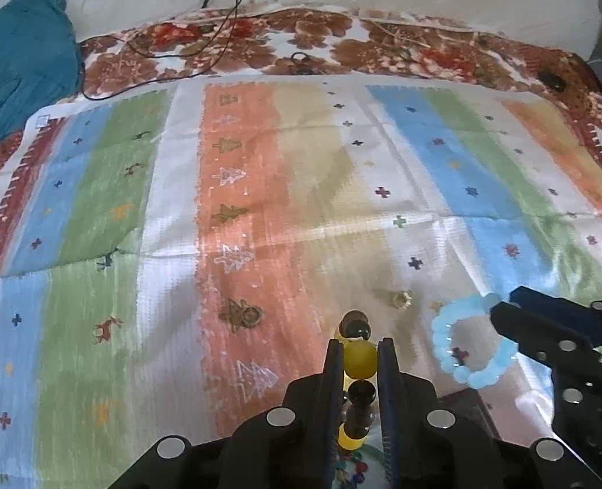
is the camera less than 3.3 centimeters away from point 269,421
Reply YES or NO.
Answer: NO
is the camera less than 60 centimeters away from point 97,244
Reply YES or NO.
Answer: YES
is the camera less than 66 centimeters away from point 95,144
Reply YES or NO.
Answer: YES
